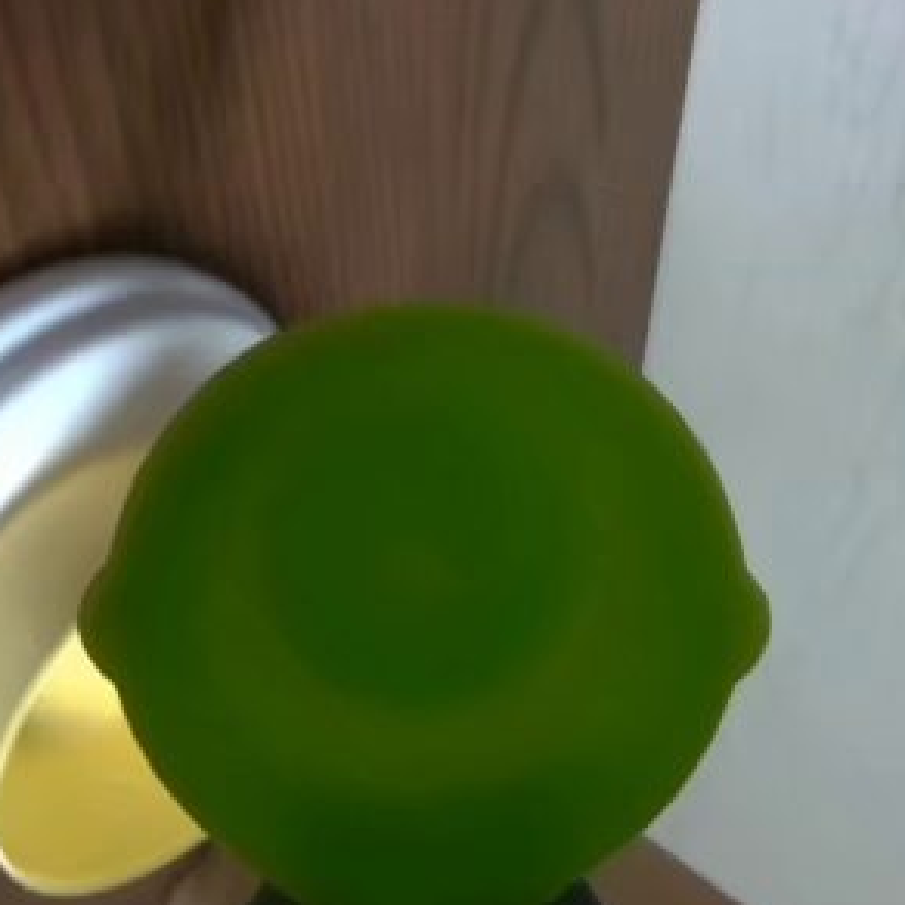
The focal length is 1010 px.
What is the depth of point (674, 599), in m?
0.07
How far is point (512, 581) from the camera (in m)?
0.07
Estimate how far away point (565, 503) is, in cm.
7.2
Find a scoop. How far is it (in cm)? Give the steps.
Location: (429, 609)
Opposite edges: (263, 874), (582, 342)
Apparent span = sqrt((582 - 263)**2 + (874 - 342)**2) = 620 px
True span ~ 4.5 cm
Distance from the camera = focal length * true span / apparent span = 1010 * 4.5 / 620 = 7.3 cm
